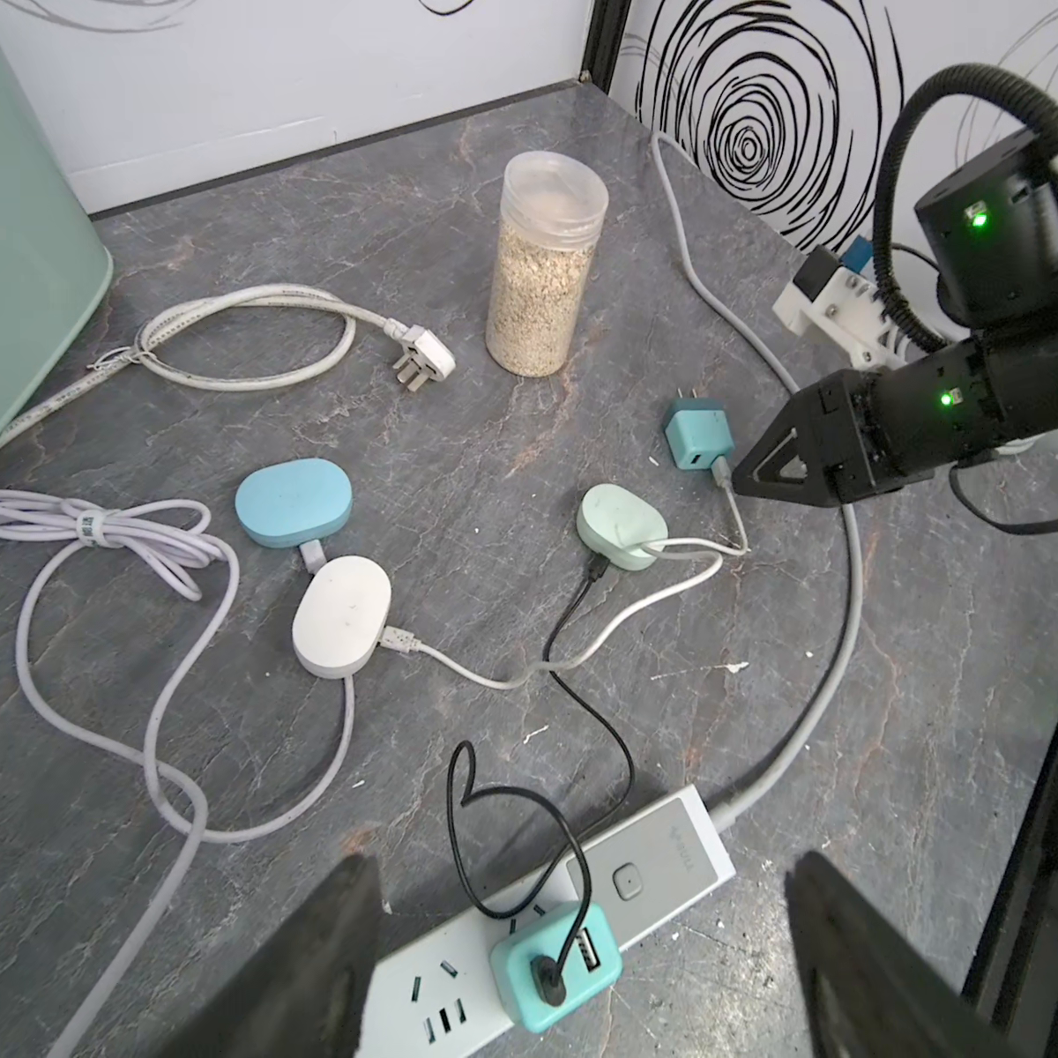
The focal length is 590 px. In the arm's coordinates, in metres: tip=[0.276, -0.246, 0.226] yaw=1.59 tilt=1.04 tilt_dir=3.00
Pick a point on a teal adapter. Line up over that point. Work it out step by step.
Teal adapter: at (522, 965)
Going straight down, the gripper lands at: (466, 901)
Error right in the image ≈ 0.018 m
Error up in the image ≈ -0.020 m
Image right, in the arm's axes = (cos(yaw), sin(yaw)) = (cos(1.59), sin(1.59)) = (-0.019, 1.000)
Image up, in the arm's axes = (-sin(yaw), cos(yaw)) = (-1.000, -0.019)
Move = error right × image right + error up × image up = 0.018 × (-0.019, 1.000) + (-0.020) × (-1.000, -0.019) = (0.020, 0.018) m
Target = tip + move = (0.276, -0.246) + (0.020, 0.018) = (0.296, -0.228) m
Distance to move = √(0.020² + 0.018²) = 0.027 m
Lined up before moving (within 0.02 m)? 0.027 ≥ 0.02, so no
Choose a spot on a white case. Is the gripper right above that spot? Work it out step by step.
White case: at (342, 629)
Going straight down, the gripper lands at: (466, 901)
Error right in the image ≈ -0.072 m
Error up in the image ≈ 0.110 m
Image right, in the arm's axes = (cos(yaw), sin(yaw)) = (cos(1.59), sin(1.59)) = (-0.019, 1.000)
Image up, in the arm's axes = (-sin(yaw), cos(yaw)) = (-1.000, -0.019)
Move = error right × image right + error up × image up = -0.072 × (-0.019, 1.000) + 0.110 × (-1.000, -0.019) = (-0.109, -0.074) m
Target = tip + move = (0.276, -0.246) + (-0.109, -0.074) = (0.167, -0.320) m
Distance to move = √((-0.109)² + (-0.074)²) = 0.132 m
Lined up (within 0.02 m)? 0.132 ≥ 0.02, so no
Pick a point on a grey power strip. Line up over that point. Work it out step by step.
Grey power strip: at (664, 858)
Going straight down, the gripper lands at: (466, 901)
Error right in the image ≈ 0.090 m
Error up in the image ≈ 0.016 m
Image right, in the arm's axes = (cos(yaw), sin(yaw)) = (cos(1.59), sin(1.59)) = (-0.019, 1.000)
Image up, in the arm's axes = (-sin(yaw), cos(yaw)) = (-1.000, -0.019)
Move = error right × image right + error up × image up = 0.090 × (-0.019, 1.000) + 0.016 × (-1.000, -0.019) = (-0.018, 0.090) m
Target = tip + move = (0.276, -0.246) + (-0.018, 0.090) = (0.258, -0.156) m
Distance to move = √((-0.018)² + 0.090²) = 0.092 m
Lined up before moving (within 0.02 m)? 0.092 ≥ 0.02, so no
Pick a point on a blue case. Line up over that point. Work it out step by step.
Blue case: at (294, 503)
Going straight down, the gripper lands at: (466, 901)
Error right in the image ≈ -0.110 m
Error up in the image ≈ 0.177 m
Image right, in the arm's axes = (cos(yaw), sin(yaw)) = (cos(1.59), sin(1.59)) = (-0.019, 1.000)
Image up, in the arm's axes = (-sin(yaw), cos(yaw)) = (-1.000, -0.019)
Move = error right × image right + error up × image up = -0.110 × (-0.019, 1.000) + 0.177 × (-1.000, -0.019) = (-0.175, -0.113) m
Target = tip + move = (0.276, -0.246) + (-0.175, -0.113) = (0.101, -0.359) m
Distance to move = √((-0.175)² + (-0.113)²) = 0.208 m
Lined up before moving (within 0.02 m)? 0.208 ≥ 0.02, so no
